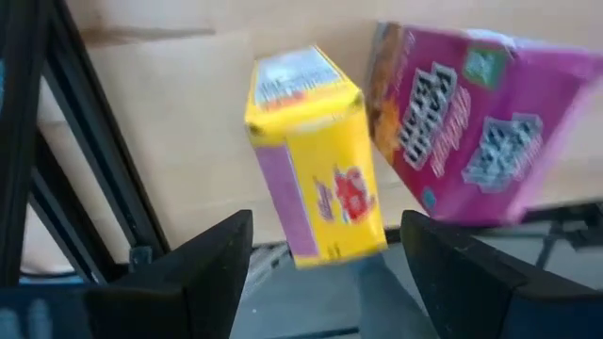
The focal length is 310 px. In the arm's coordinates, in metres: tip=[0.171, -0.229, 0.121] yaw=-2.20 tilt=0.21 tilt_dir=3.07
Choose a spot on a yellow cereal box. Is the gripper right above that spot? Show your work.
Yellow cereal box: at (316, 161)
Spot straight below the gripper: (326, 206)
Error right in the image ~ -0.004 m
Error up in the image ~ 0.019 m
Image right, in the arm's axes = (cos(yaw), sin(yaw)) = (cos(-2.20), sin(-2.20)) = (-0.589, -0.808)
Image up, in the arm's axes = (-sin(yaw), cos(yaw)) = (0.808, -0.589)
Move = error right * image right + error up * image up = -0.004 * (-0.589, -0.808) + 0.019 * (0.808, -0.589) = (0.018, -0.008) m
Goal = tip + move = (0.171, -0.229) + (0.018, -0.008) = (0.189, -0.237) m
Length of the move = sqrt(0.018**2 + (-0.008)**2) = 0.01970 m
Lined up (within 0.02 m)? 0.01970 < 0.02, so yes
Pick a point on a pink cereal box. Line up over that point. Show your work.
Pink cereal box: at (471, 122)
Spot straight below the gripper: (326, 206)
Error right in the image ~ 0.055 m
Error up in the image ~ 0.029 m
Image right, in the arm's axes = (cos(yaw), sin(yaw)) = (cos(-2.20), sin(-2.20)) = (-0.589, -0.808)
Image up, in the arm's axes = (-sin(yaw), cos(yaw)) = (0.808, -0.589)
Move = error right * image right + error up * image up = 0.055 * (-0.589, -0.808) + 0.029 * (0.808, -0.589) = (-0.009, -0.062) m
Goal = tip + move = (0.171, -0.229) + (-0.009, -0.062) = (0.162, -0.291) m
Length of the move = sqrt((-0.009)**2 + (-0.062)**2) = 0.063 m
Lined up to begin with (within 0.02 m)? 0.063 >= 0.02, so no
